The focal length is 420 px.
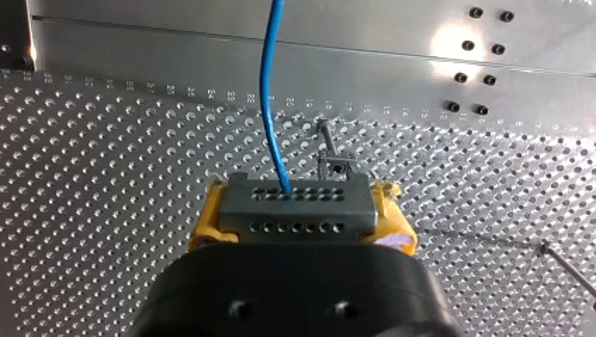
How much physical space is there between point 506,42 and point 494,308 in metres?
0.329

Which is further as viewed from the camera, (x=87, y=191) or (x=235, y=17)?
(x=87, y=191)

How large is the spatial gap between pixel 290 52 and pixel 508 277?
0.382 meters

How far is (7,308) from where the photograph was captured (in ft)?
1.793

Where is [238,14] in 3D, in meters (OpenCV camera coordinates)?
(-0.061, -0.164, 0.420)

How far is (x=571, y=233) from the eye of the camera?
19.97 inches

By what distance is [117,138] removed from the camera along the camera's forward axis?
46.5cm

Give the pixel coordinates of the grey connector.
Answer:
(295, 204)

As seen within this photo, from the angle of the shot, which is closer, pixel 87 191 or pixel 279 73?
pixel 279 73

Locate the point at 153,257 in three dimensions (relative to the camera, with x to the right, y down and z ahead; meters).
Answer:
(-0.179, 0.095, 0.520)

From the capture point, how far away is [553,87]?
1.458ft

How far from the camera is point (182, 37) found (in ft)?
1.401

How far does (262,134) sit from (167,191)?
0.130m

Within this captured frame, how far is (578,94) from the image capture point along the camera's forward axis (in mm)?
447

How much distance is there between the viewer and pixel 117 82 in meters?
0.443

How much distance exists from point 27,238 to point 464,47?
54.0 cm

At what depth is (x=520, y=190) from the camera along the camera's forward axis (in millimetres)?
487
